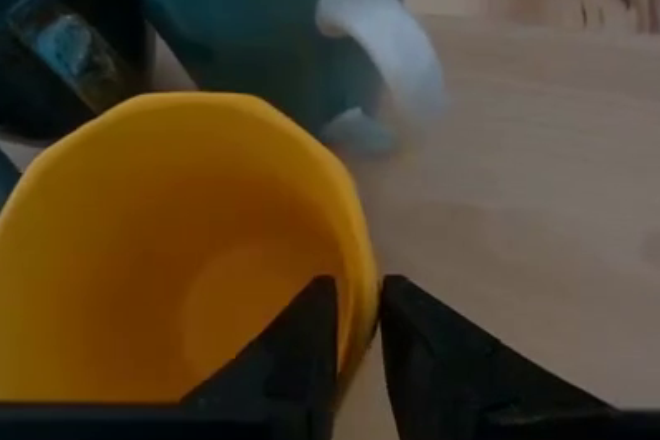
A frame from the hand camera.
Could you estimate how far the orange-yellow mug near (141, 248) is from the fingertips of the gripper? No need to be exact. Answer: That's about 6 centimeters.
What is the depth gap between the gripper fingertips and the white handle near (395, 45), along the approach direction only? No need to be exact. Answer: Around 4 centimeters to go.
